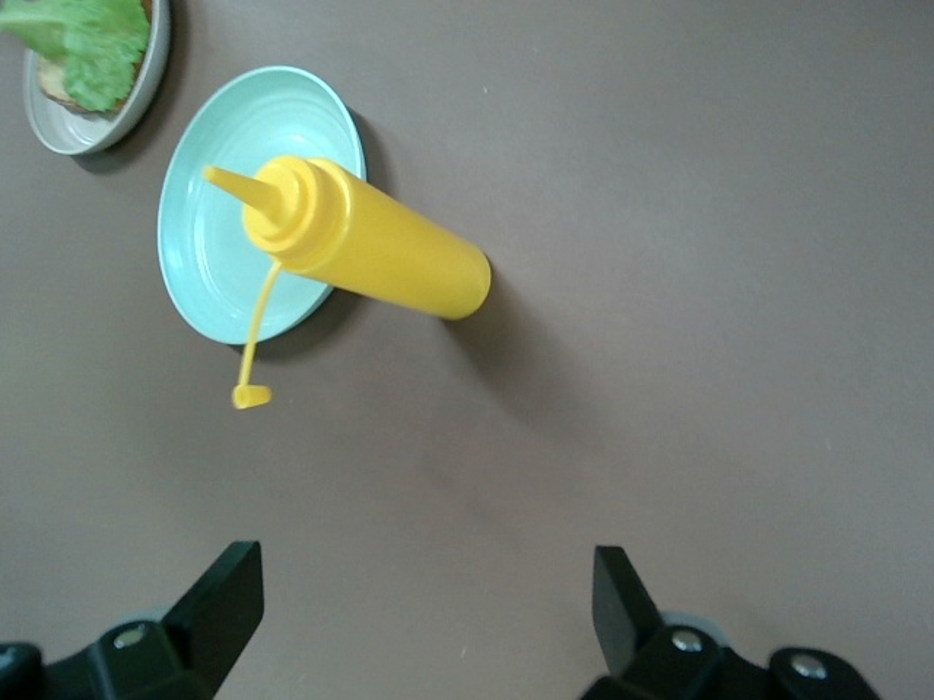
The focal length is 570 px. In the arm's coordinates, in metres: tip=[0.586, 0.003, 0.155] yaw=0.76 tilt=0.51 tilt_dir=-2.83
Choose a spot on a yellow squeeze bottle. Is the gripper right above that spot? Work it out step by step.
Yellow squeeze bottle: pixel (329, 229)
Going straight down, the gripper lands at: (577, 487)
Offset right in the image ≈ -0.054 m
Offset up in the image ≈ 0.110 m
Image right, in the arm's axes = (cos(yaw), sin(yaw)) = (cos(0.76), sin(0.76)) = (0.725, 0.689)
Image up, in the arm's axes = (-sin(yaw), cos(yaw)) = (-0.689, 0.725)
Move = offset right × image right + offset up × image up = -0.054 × (0.725, 0.689) + 0.110 × (-0.689, 0.725) = (-0.115, 0.043) m
Goal = tip + move = (0.586, 0.003) + (-0.115, 0.043) = (0.471, 0.046) m
Distance to move = √((-0.115)² + 0.043²) = 0.123 m
Lined up (within 0.02 m)? 0.123 ≥ 0.02, so no
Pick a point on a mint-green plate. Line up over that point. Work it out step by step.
Mint-green plate: pixel (278, 110)
Going straight down, the gripper lands at: (577, 487)
Offset right in the image ≈ -0.213 m
Offset up in the image ≈ 0.263 m
Image right, in the arm's axes = (cos(yaw), sin(yaw)) = (cos(0.76), sin(0.76)) = (0.725, 0.689)
Image up, in the arm's axes = (-sin(yaw), cos(yaw)) = (-0.689, 0.725)
Move = offset right × image right + offset up × image up = -0.213 × (0.725, 0.689) + 0.263 × (-0.689, 0.725) = (-0.336, 0.044) m
Goal = tip + move = (0.586, 0.003) + (-0.336, 0.044) = (0.250, 0.047) m
Distance to move = √((-0.336)² + 0.044²) = 0.339 m
Lined up before the move (within 0.02 m)? 0.339 ≥ 0.02, so no
